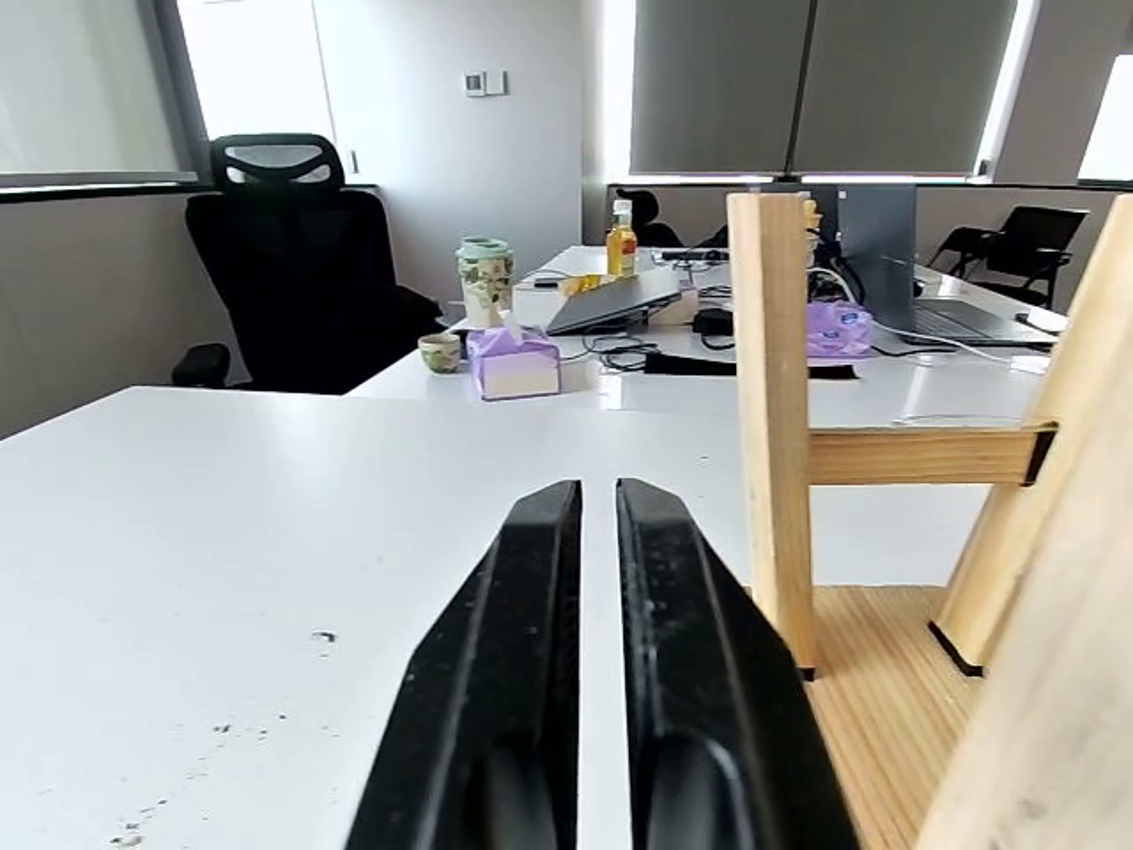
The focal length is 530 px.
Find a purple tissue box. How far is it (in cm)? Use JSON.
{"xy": [508, 370], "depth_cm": 62.9}
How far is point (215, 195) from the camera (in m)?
1.35
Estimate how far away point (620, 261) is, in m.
1.20
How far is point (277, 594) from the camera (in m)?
0.34
